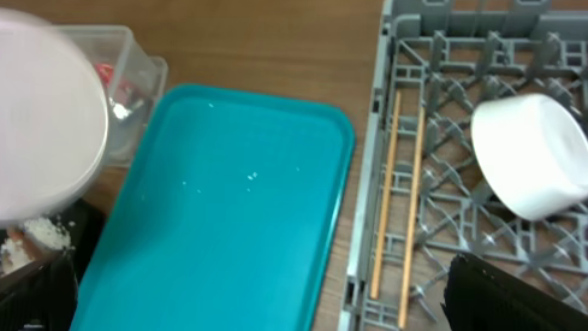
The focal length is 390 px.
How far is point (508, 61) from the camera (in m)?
0.46
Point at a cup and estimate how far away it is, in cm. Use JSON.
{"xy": [534, 155], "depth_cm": 32.4}
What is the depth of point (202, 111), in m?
0.58
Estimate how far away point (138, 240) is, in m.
0.53
